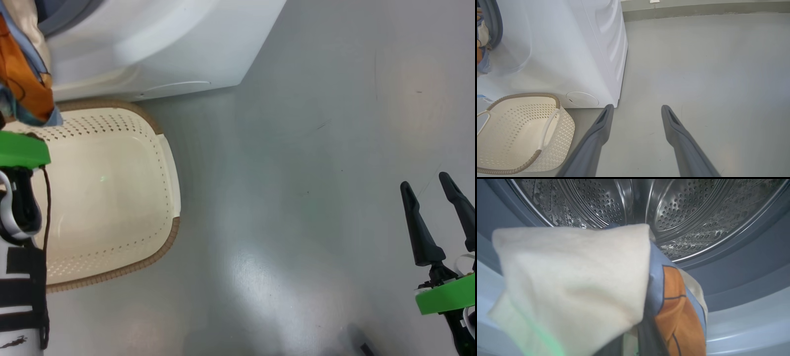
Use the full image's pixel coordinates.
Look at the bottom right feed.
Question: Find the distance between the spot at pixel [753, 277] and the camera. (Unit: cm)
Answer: approx. 9.5cm

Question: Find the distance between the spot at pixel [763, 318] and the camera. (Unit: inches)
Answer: approx. 4.4in

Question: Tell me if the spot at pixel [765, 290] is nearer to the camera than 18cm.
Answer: yes

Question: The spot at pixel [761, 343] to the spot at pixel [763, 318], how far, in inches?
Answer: approx. 1.4in

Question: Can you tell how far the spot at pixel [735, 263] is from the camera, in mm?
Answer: approx. 111mm

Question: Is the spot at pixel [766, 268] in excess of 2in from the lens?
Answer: yes

